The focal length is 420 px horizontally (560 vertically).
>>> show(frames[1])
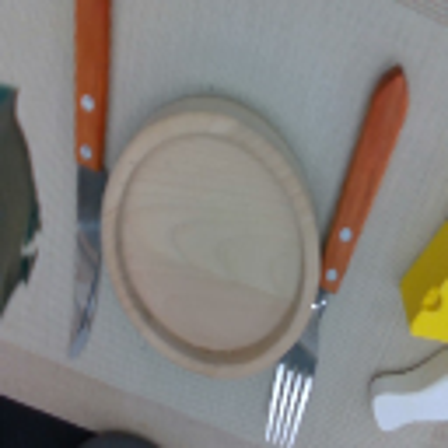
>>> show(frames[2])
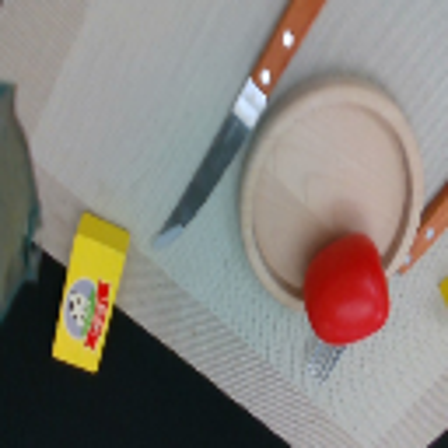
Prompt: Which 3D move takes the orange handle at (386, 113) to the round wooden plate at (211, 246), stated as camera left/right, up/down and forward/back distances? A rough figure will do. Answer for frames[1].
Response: Left 9 centimeters; down 5 centimeters; forward 5 centimeters.

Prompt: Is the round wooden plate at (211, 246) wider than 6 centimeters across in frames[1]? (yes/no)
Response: Yes.

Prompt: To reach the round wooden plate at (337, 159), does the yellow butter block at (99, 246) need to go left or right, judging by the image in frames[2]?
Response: Right.

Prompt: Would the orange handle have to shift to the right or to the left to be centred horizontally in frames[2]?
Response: Left.

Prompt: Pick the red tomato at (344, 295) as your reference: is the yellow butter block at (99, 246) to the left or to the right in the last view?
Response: Left.

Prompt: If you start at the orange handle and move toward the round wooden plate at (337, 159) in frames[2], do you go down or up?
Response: Down.

